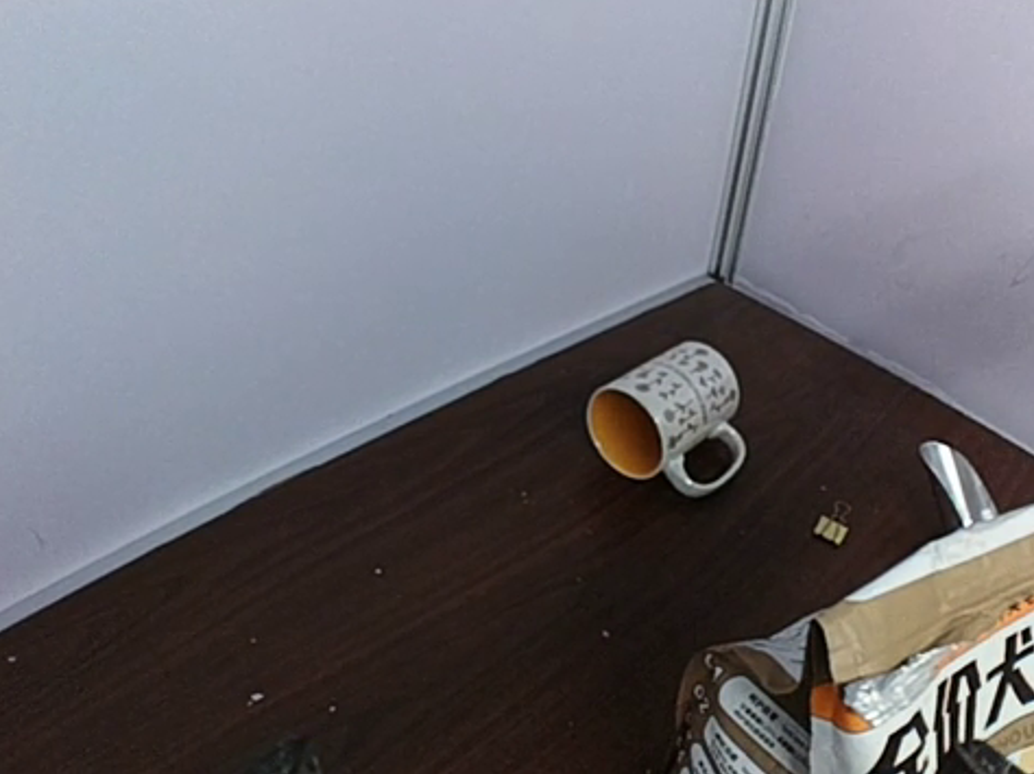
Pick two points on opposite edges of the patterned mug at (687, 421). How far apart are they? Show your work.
Actual size ≈ 12.9 cm
Edges: (610, 461), (739, 396)
Size in the image = √((739 − 610)² + (461 − 396)²) = 144 px
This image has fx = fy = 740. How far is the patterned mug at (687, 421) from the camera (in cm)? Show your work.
Distance from the camera = focal length × actual size / size in the image = 740 × 12.9 / 144 = 66.3 cm
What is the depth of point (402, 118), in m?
0.547
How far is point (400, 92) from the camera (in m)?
0.531
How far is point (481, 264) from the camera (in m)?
0.693
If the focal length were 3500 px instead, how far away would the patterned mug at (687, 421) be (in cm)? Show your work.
Distance from the camera = focal length × actual size / size in the image = 3500 × 12.9 / 144 = 313.5 cm
